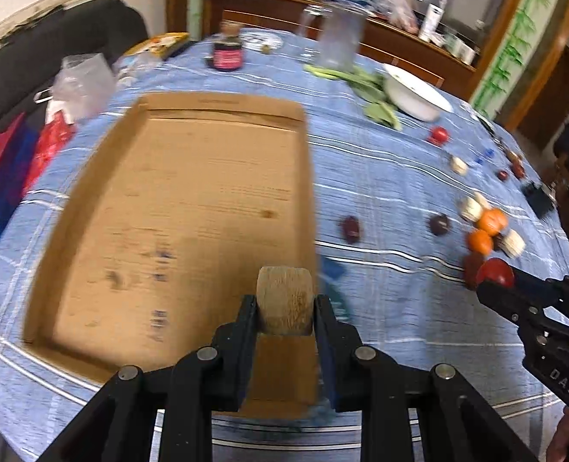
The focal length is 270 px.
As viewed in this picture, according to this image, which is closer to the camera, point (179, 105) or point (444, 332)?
point (444, 332)

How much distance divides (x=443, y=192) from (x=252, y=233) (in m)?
0.26

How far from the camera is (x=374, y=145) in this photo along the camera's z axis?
332 mm

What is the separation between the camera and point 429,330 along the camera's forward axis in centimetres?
19.9

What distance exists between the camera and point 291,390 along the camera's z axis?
0.16m

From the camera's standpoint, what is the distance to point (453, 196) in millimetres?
308

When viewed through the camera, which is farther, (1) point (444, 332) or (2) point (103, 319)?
(1) point (444, 332)

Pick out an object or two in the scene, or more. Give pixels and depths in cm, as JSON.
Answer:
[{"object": "shallow cardboard tray", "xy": [184, 218], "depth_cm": 21.7}, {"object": "tomato", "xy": [495, 272], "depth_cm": 14.0}]

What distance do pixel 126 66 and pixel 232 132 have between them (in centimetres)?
81.9

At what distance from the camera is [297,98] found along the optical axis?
1.201 ft

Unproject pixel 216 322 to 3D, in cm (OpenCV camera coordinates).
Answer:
(-4.8, 6.5, 17.6)

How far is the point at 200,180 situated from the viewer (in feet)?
0.80

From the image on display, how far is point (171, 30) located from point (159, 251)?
1492 millimetres

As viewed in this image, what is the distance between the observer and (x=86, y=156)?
23.3 cm

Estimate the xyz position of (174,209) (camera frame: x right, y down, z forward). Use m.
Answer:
(-0.098, -0.019, 0.221)

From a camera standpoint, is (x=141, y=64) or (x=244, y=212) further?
(x=141, y=64)

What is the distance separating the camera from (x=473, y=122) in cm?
49.4

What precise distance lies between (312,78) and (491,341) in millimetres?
483
